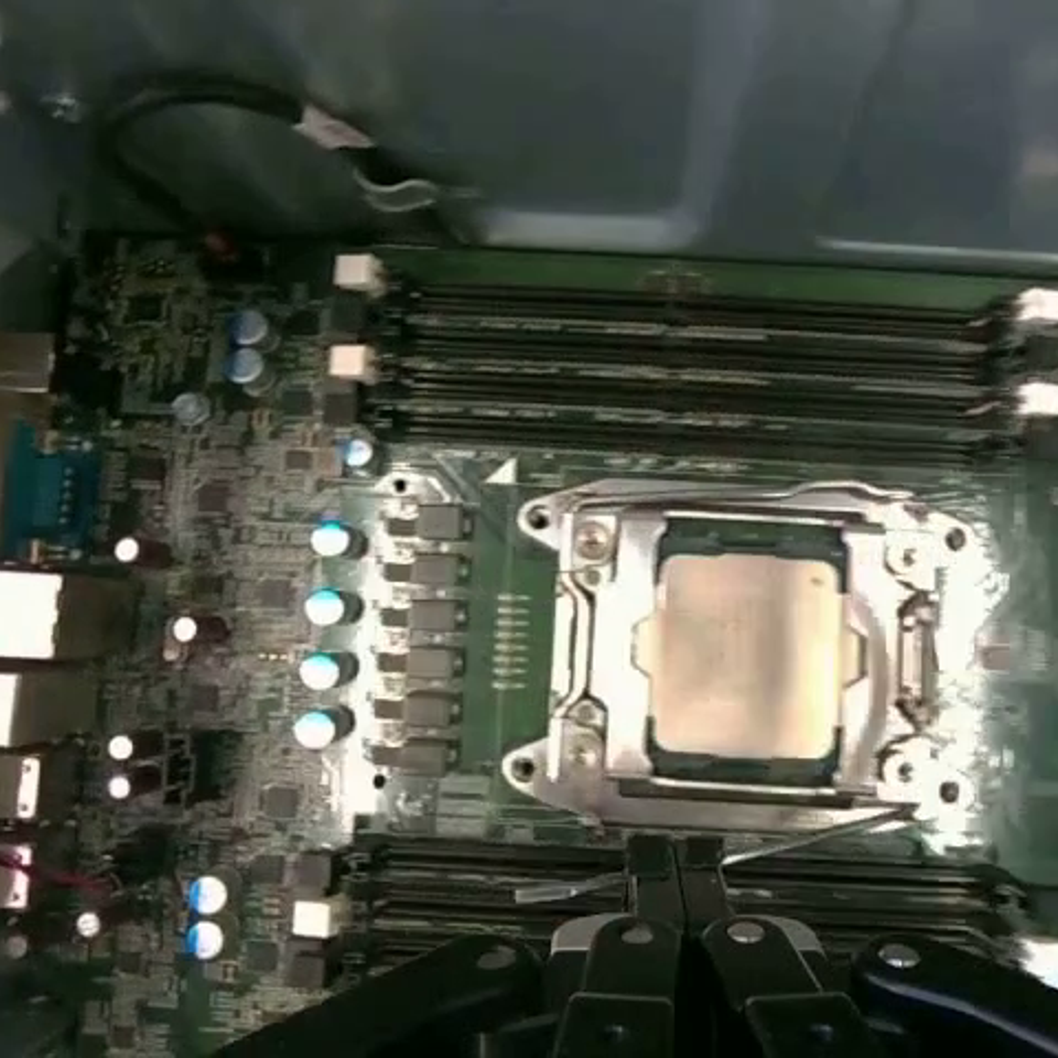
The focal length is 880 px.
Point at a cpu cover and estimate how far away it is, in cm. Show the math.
Position in the image: (887, 580)
Endpoints: (551, 649), (941, 660)
Span in pixels = √((941 - 551)² + (660 - 649)²) = 390 px
Real span ≈ 8.5 cm
Distance from the camera = focal length × real span / span in pixels = 880 × 8.5 / 390 = 19.2 cm
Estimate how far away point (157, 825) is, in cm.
19.2
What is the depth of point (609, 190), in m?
0.19
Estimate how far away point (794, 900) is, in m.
0.19
